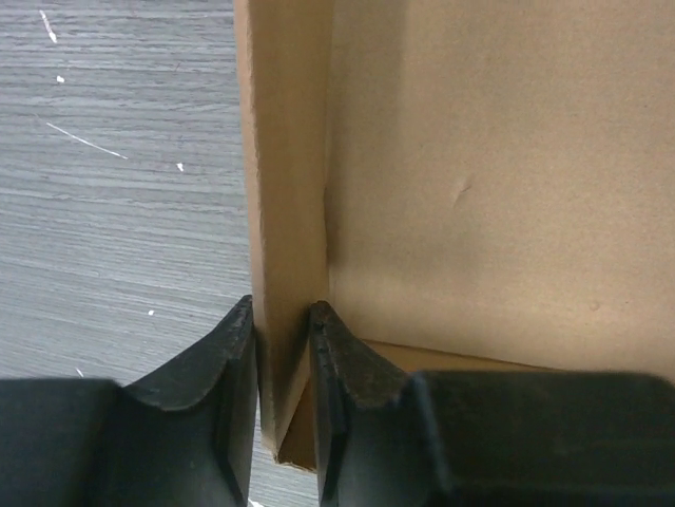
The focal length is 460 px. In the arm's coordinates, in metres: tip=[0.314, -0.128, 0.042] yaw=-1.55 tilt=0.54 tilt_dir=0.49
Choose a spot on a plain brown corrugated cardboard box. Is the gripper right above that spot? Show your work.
Plain brown corrugated cardboard box: at (489, 142)
Going straight down, the gripper lands at: (282, 311)
Offset right in the image ≈ 0.058 m
Offset up in the image ≈ 0.053 m
Image right, in the arm's axes = (cos(yaw), sin(yaw)) = (cos(-1.55), sin(-1.55)) = (0.021, -1.000)
Image up, in the arm's axes = (-sin(yaw), cos(yaw)) = (1.000, 0.021)
Move = offset right × image right + offset up × image up = 0.058 × (0.021, -1.000) + 0.053 × (1.000, 0.021) = (0.054, -0.057) m
New position = tip + move = (0.314, -0.128) + (0.054, -0.057) = (0.368, -0.185) m
Length of the move = √(0.054² + (-0.057)²) = 0.079 m
Lined up (within 0.02 m)? 0.079 ≥ 0.02, so no
